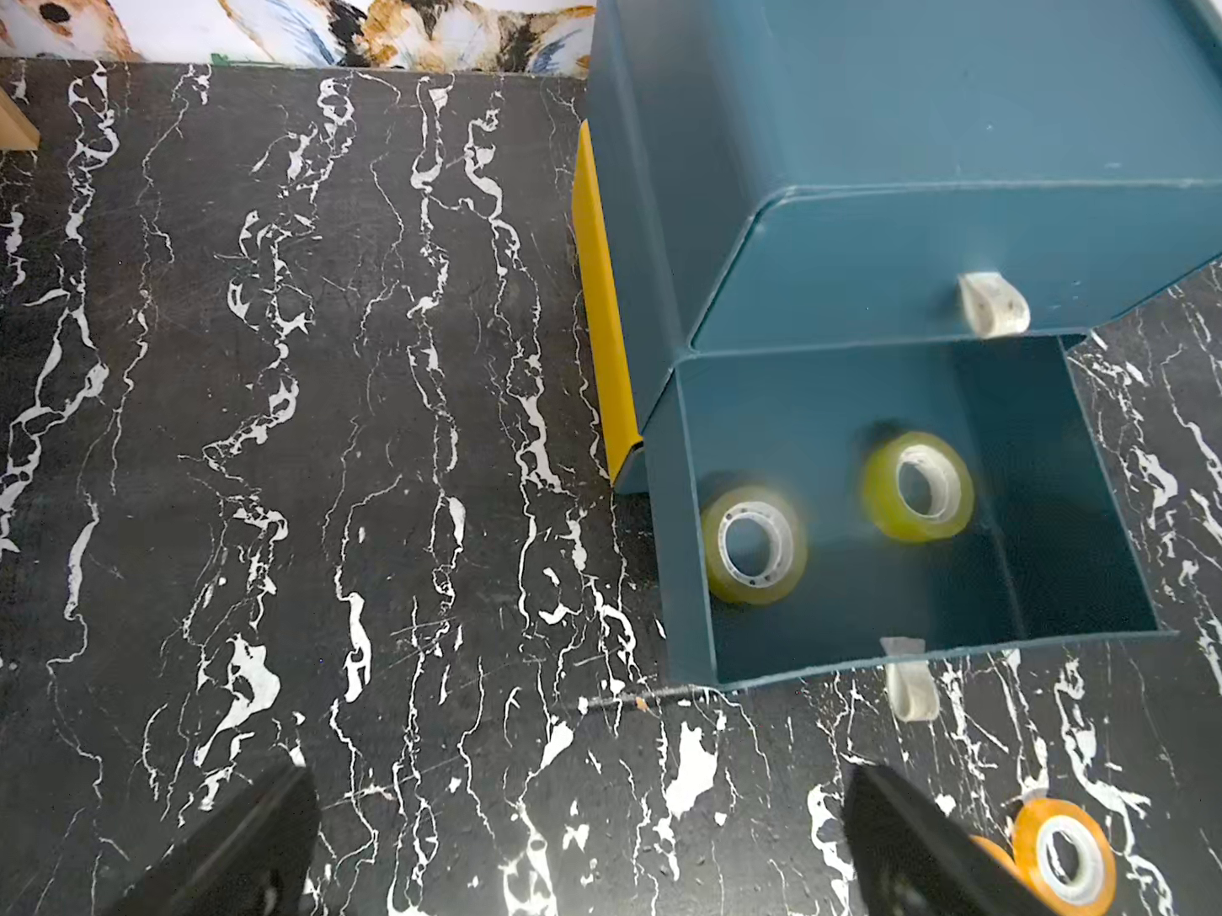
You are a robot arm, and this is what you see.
> What distance is the orange tape roll @ x=1077, y=893 from the camera at?
[A] 8 centimetres
[B] 16 centimetres
[C] 4 centimetres
[D] 31 centimetres
[D] 31 centimetres
> What's the minimum gripper opening that fits around the yellow-green tape roll @ x=915, y=451?
[A] 8 centimetres
[B] 5 centimetres
[C] 13 centimetres
[B] 5 centimetres
